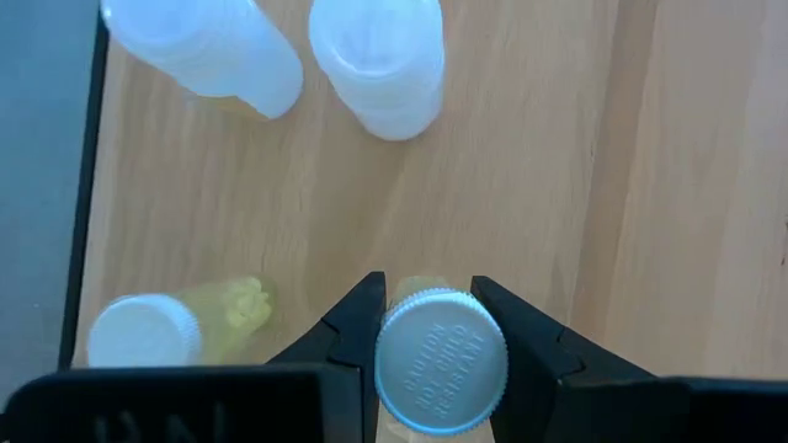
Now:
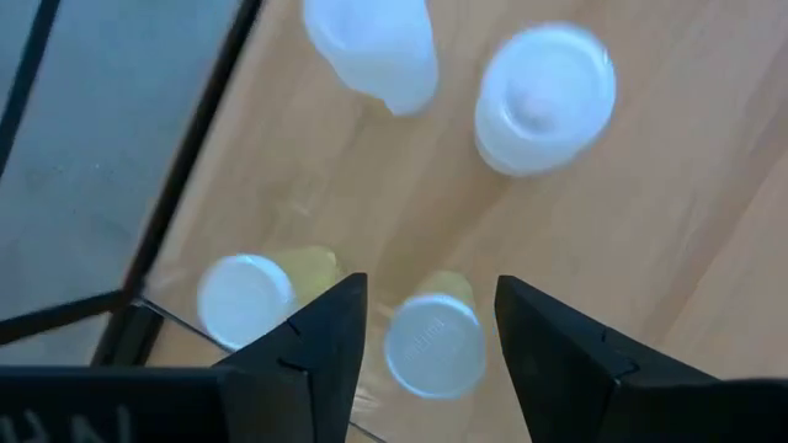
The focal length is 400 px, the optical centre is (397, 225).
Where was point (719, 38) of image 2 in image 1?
out of view
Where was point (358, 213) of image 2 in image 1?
[268, 227]
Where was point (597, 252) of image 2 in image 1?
[511, 189]
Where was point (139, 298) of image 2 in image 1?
hidden
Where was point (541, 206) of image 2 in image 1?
[442, 162]
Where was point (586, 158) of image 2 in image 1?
[469, 102]
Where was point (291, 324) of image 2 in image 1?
on the gripper
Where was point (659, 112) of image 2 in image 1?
[521, 39]
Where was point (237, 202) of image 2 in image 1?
[141, 256]
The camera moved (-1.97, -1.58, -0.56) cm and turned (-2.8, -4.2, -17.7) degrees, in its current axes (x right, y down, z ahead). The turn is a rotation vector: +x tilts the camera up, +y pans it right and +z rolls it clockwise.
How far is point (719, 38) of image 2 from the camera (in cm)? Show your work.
In image 1: out of view, so can't triangulate
Depth by eye ≈ 13.9 cm
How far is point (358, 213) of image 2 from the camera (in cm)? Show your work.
In image 1: (268, 227)
Lens distortion: small
With the camera's turn undone = (268, 227) rotated by (2.8, 4.2, 17.7) degrees = (307, 174)
Parallax in x = 307 - 358 = -51 px
Pixels from centre = 307 - 397 = -90 px
Depth = (focal length * move right - pixels from centre * move ahead) / parallax = (400 * (-1.97) - (-90) * (-0.56)) / (-51) = (-788 - 50.4) / (-51) = -838.4 / (-51) = 16.4 cm
